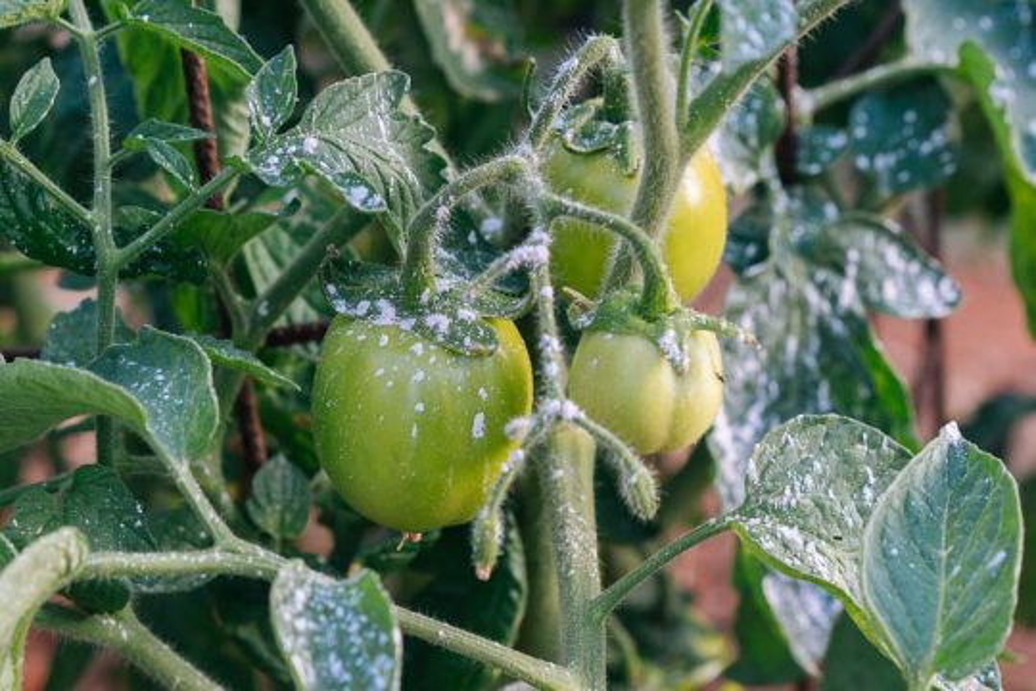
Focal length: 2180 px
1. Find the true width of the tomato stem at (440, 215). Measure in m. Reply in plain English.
Best guess: 0.007 meters.
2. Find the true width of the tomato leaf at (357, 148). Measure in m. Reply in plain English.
Best guess: 0.033 meters.
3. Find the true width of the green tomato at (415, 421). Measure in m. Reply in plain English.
Best guess: 0.054 meters.
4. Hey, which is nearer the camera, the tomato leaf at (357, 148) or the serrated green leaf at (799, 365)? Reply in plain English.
The tomato leaf is closer.
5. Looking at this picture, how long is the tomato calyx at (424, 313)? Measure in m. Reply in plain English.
0.052 meters end to end.
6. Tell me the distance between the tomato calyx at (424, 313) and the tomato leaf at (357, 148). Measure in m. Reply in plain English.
That's roughly 0.045 meters.
